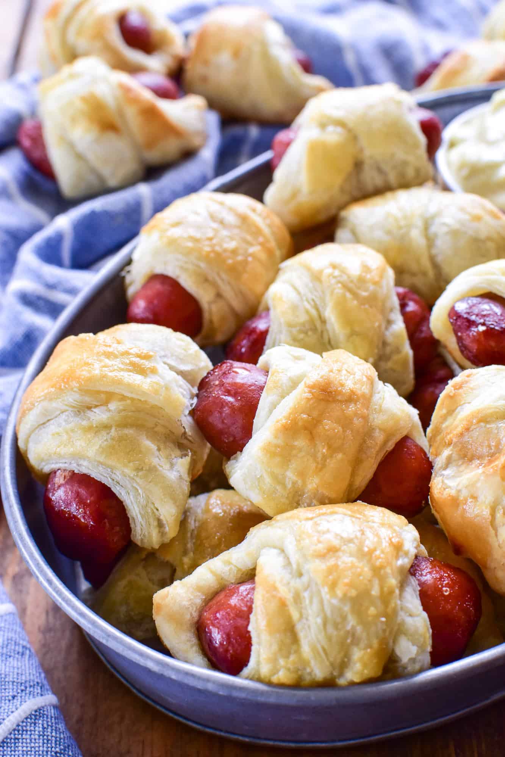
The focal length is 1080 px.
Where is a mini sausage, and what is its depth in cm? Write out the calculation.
Location: (86, 521)
Endpoints: (59, 470), (111, 570)
Size in pixels = √((111 − 59)² + (570 − 470)²) = 113 px
Physical size ≈ 2.1 cm
Distance from the camera = focal length × physical size ÷ size in pixels = 1080 × 2.1 ÷ 113 = 20.1 cm
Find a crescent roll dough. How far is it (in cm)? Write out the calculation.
Location: (315, 598)
Endpoints: (155, 609), (417, 591)
Size in pixels = √((417 − 155)² + (609 − 591)²) = 263 px
Physical size ≈ 4.4 cm
Distance from the camera = focal length × physical size ÷ size in pixels = 1080 × 4.4 ÷ 263 = 18.1 cm
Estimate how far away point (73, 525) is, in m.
0.204
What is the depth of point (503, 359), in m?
0.213
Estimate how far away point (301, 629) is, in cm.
18.0
